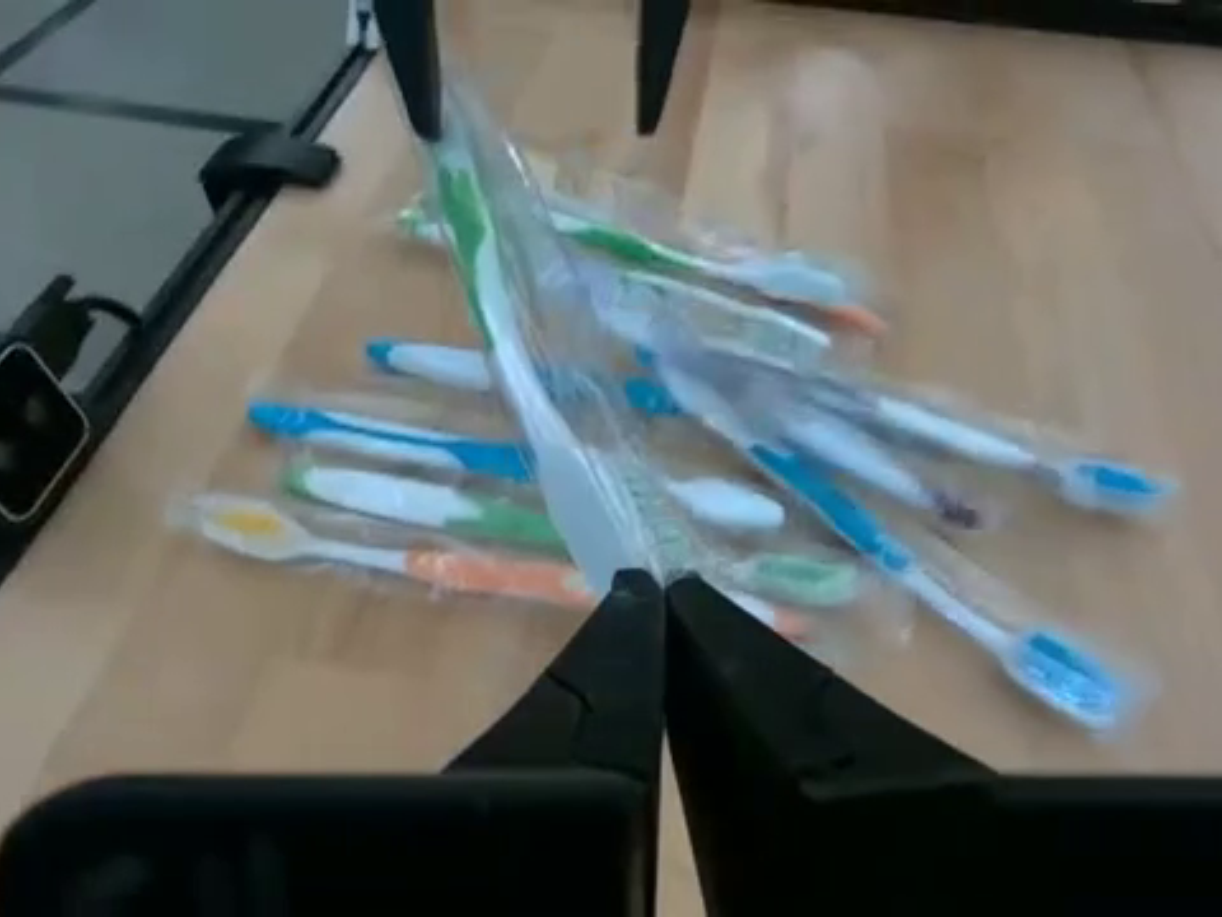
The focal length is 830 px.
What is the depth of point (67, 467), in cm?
26.6
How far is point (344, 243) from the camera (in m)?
0.352
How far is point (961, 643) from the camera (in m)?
0.243
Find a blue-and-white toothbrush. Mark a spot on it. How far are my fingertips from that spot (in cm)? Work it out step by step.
Where the fingertips would meet: pixel (653, 600), depth ≈ 10.9 cm
Blue-and-white toothbrush: pixel (1047, 663), depth ≈ 23.4 cm
Ahead = object depth - fingertip depth = 23.4 - 10.9 = 12.5 cm
Right of the fingertips ≈ 12.5 cm
Down from the fingertips ≈ 4.0 cm
Distance = √(ahead² + right² + down²) = √(12.5² + 12.5² + 4.0²) = 18.1 cm
